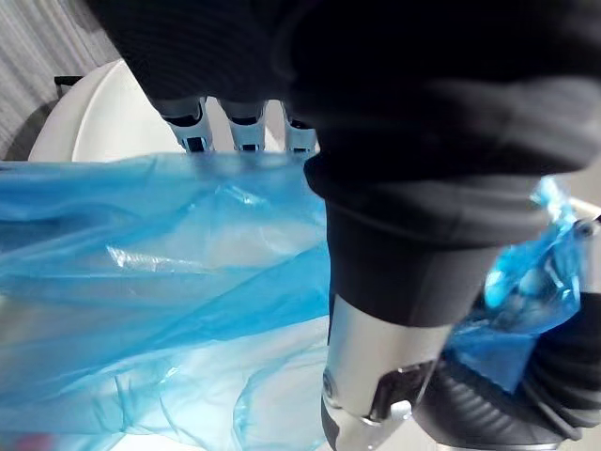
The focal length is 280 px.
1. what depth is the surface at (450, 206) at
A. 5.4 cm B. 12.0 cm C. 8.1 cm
A
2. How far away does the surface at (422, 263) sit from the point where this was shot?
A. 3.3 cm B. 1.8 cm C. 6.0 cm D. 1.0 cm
C
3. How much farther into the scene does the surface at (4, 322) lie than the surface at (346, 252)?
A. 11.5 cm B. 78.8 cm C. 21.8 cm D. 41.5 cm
A
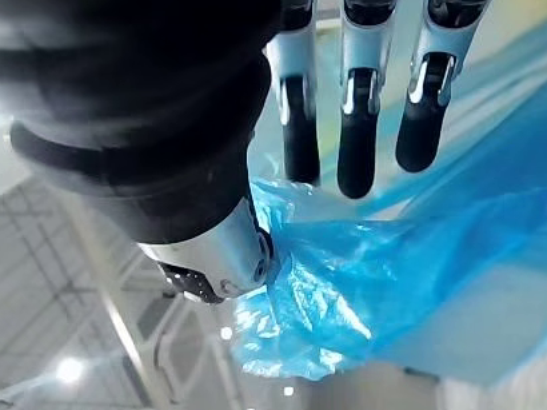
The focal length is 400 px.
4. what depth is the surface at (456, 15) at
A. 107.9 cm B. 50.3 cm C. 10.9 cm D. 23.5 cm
C
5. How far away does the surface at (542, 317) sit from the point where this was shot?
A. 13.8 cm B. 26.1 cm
A
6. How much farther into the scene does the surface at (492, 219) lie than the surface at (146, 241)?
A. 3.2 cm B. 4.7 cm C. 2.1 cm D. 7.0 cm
A
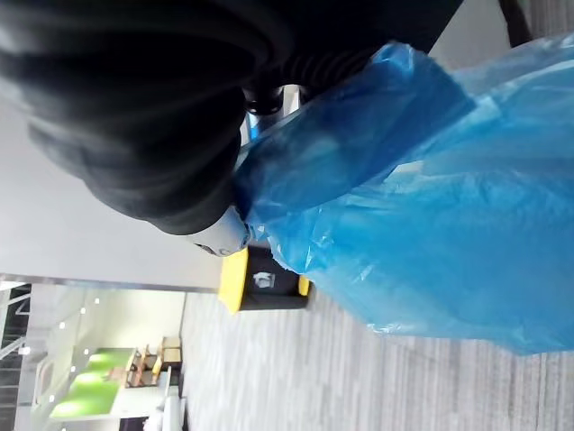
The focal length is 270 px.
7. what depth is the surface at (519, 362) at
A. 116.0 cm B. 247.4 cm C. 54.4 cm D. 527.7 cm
C
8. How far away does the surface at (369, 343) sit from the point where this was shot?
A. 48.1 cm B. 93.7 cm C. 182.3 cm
B
